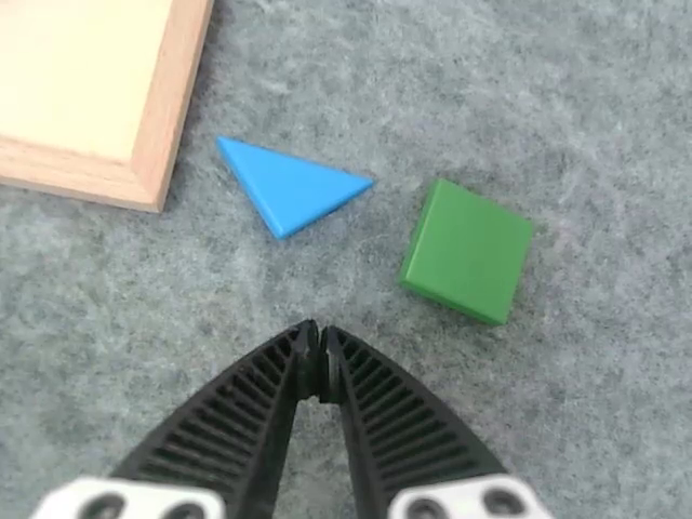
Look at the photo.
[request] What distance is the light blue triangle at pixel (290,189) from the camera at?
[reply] 144mm
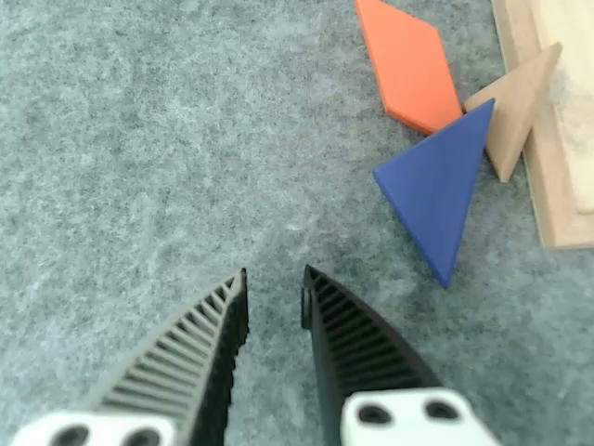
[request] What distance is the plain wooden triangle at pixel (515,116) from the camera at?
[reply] 146mm
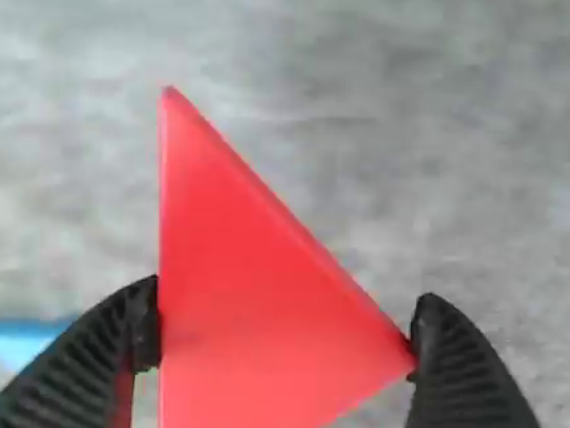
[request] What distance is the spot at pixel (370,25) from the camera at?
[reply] 160mm
